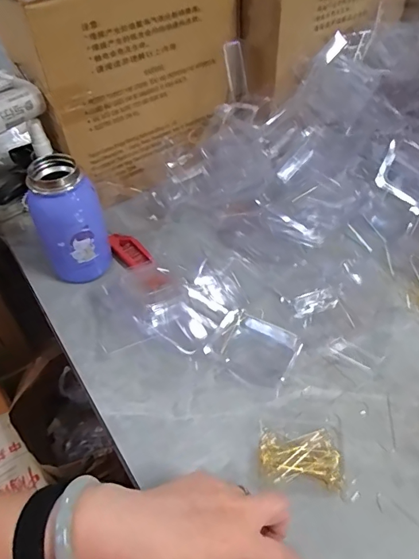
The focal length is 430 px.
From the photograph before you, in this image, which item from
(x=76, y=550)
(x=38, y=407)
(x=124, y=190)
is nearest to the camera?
(x=76, y=550)

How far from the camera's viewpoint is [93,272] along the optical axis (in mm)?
523

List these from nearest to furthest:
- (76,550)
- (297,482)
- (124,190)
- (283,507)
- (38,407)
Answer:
(76,550)
(283,507)
(297,482)
(124,190)
(38,407)

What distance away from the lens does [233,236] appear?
0.57 meters

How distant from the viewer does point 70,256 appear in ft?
1.60

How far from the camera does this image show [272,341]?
1.513 feet

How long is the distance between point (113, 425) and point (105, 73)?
40.5 centimetres

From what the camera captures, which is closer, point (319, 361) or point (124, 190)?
point (319, 361)

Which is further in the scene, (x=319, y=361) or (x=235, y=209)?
(x=235, y=209)

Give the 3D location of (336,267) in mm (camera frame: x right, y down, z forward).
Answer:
(154, -15, 517)

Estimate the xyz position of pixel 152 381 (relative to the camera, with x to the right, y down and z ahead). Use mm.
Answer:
(-59, 106, 442)

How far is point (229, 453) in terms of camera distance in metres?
0.39

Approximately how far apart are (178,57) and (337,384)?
456 mm

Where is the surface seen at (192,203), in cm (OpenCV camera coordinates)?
(-2.4, -10.6, 59.6)

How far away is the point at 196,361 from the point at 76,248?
0.610 feet

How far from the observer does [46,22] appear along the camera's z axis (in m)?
0.44

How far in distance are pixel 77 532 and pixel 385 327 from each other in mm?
363

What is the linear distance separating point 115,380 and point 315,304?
237 mm

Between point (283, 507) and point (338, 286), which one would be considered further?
point (338, 286)

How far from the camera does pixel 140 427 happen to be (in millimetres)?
402

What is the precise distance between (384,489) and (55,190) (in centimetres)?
41.2

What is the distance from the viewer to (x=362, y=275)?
518mm

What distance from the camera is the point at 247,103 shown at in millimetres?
597
